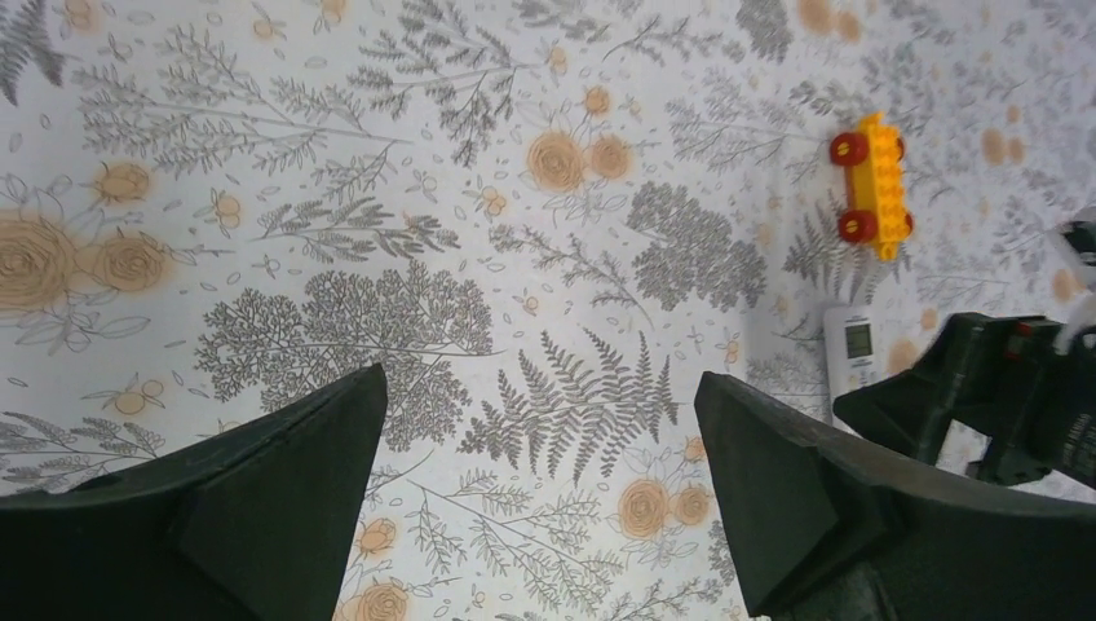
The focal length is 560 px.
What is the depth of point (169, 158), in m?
0.27
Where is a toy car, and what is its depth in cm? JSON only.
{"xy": [873, 181], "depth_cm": 44.5}
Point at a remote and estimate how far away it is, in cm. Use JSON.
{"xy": [853, 347], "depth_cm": 43.7}
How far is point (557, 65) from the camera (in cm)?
36.3
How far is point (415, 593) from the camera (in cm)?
31.3
